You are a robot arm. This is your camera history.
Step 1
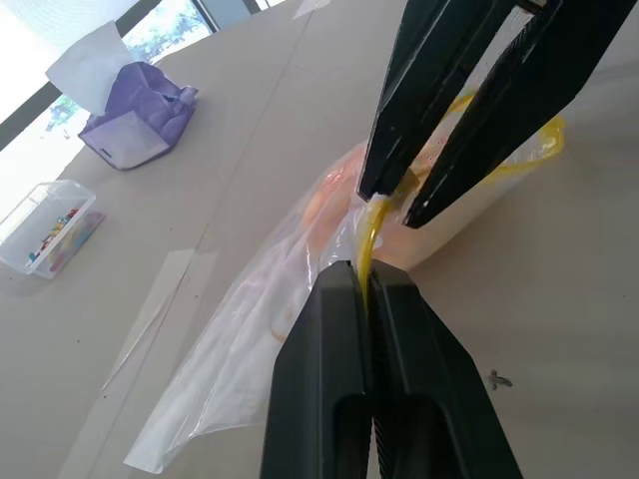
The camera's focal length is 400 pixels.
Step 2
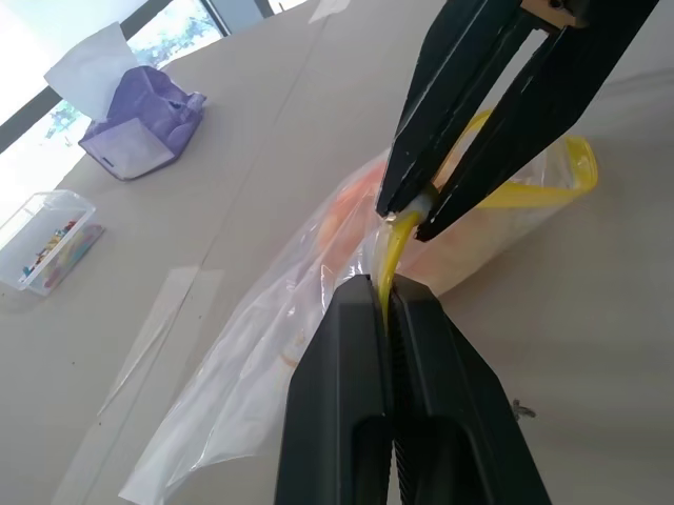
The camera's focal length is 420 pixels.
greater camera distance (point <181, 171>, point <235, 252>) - Point <181, 171>.
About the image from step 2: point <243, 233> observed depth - 29.9 cm.
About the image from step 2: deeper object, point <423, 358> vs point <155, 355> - Point <155, 355>.
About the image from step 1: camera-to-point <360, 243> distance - 9.4 cm.
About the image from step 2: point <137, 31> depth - 83.5 cm.
